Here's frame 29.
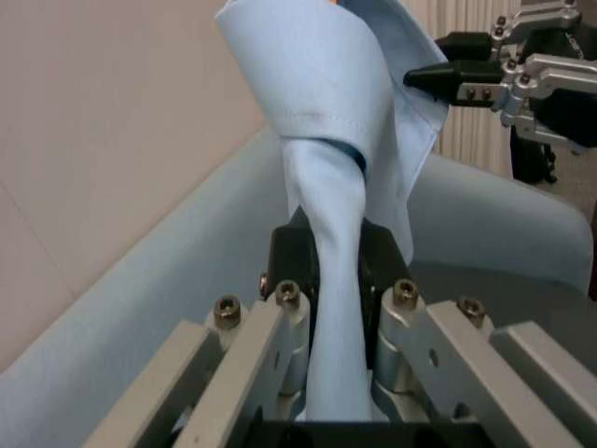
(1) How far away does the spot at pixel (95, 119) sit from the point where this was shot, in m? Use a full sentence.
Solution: The spot at pixel (95, 119) lies at roughly 0.468 meters from the camera.
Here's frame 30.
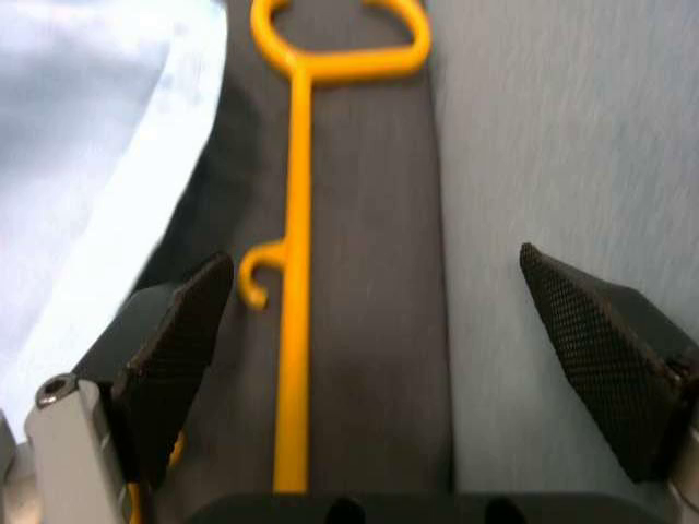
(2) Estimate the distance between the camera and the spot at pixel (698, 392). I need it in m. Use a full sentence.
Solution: The distance from the camera to the spot at pixel (698, 392) comes out to 0.069 meters.
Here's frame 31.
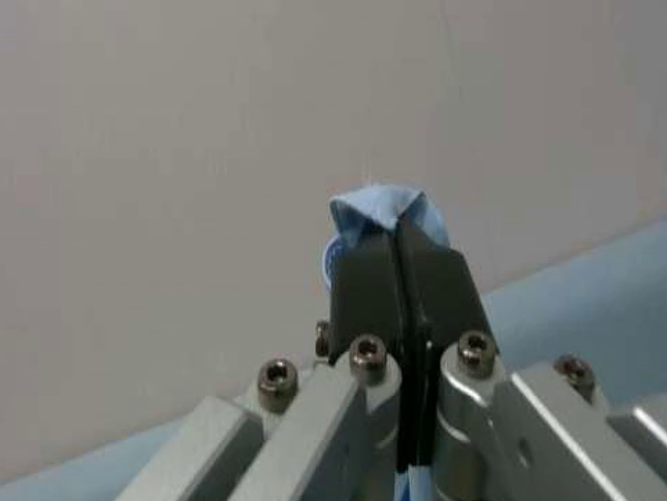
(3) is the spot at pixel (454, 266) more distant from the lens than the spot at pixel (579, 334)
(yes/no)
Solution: no
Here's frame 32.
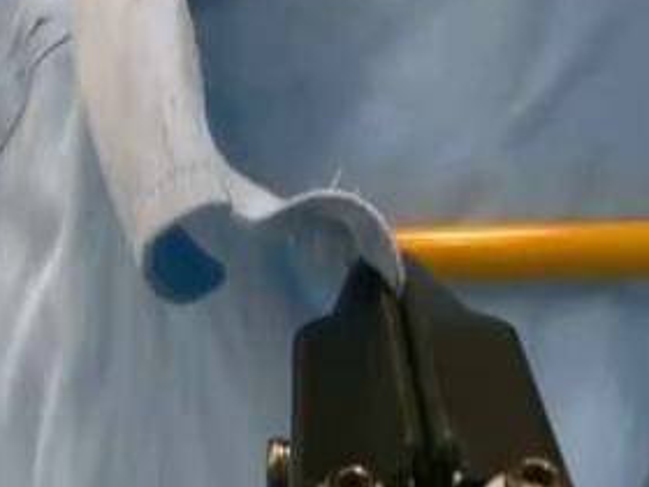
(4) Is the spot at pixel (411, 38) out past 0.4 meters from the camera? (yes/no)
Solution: no
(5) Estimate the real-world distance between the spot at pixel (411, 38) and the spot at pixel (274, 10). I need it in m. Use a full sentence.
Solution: In the real scene, the spot at pixel (411, 38) and the spot at pixel (274, 10) are separated by 0.038 meters, point to point.
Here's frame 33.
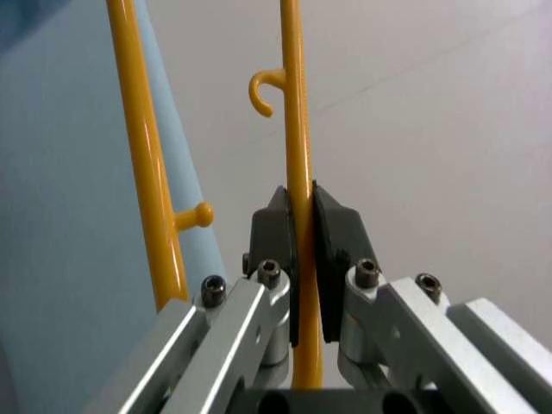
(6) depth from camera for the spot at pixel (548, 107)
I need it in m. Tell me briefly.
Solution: The depth of the spot at pixel (548, 107) is 0.738 meters.
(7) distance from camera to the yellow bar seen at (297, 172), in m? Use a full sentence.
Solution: The distance from the camera to the yellow bar seen at (297, 172) is 0.133 meters.
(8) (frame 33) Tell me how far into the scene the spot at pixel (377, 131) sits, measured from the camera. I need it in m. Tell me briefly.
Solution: The depth of the spot at pixel (377, 131) is 0.765 meters.
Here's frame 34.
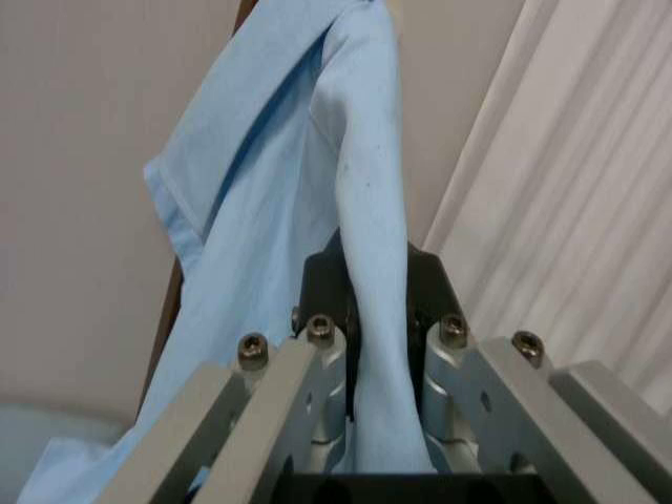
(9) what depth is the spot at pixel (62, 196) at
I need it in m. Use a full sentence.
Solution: The depth at the spot at pixel (62, 196) is 0.423 meters.
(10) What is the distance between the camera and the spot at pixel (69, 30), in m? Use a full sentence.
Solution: The z-distance from the camera to the spot at pixel (69, 30) is 0.383 meters.
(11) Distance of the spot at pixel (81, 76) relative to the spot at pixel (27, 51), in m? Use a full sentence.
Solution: The segment joining the spot at pixel (27, 51) and the spot at pixel (81, 76) has a length of 0.049 meters.
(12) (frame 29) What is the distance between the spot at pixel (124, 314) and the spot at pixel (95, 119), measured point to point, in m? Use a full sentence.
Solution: Measured point to point, the spot at pixel (124, 314) and the spot at pixel (95, 119) are 0.233 meters apart.
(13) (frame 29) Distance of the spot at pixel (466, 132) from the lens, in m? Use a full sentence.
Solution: From the lens, the spot at pixel (466, 132) is about 1.135 meters away.
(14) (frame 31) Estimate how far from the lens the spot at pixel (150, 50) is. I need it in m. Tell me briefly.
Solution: The depth of the spot at pixel (150, 50) is 0.590 meters.
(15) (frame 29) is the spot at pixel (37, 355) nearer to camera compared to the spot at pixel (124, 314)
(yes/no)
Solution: yes
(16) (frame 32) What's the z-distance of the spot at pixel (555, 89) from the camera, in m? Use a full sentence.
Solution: The depth at the spot at pixel (555, 89) is 0.199 meters.
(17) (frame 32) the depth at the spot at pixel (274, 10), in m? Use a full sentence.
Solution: The spot at pixel (274, 10) is at a depth of 0.212 meters.
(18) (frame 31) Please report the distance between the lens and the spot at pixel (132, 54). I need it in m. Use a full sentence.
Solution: The spot at pixel (132, 54) lies at roughly 0.590 meters from the camera.
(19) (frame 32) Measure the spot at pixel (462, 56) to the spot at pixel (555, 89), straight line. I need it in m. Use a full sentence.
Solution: The actual distance between the spot at pixel (462, 56) and the spot at pixel (555, 89) is close to 0.025 meters.
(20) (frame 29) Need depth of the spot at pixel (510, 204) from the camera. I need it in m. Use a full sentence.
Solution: The spot at pixel (510, 204) has a depth from the camera of 0.626 meters.
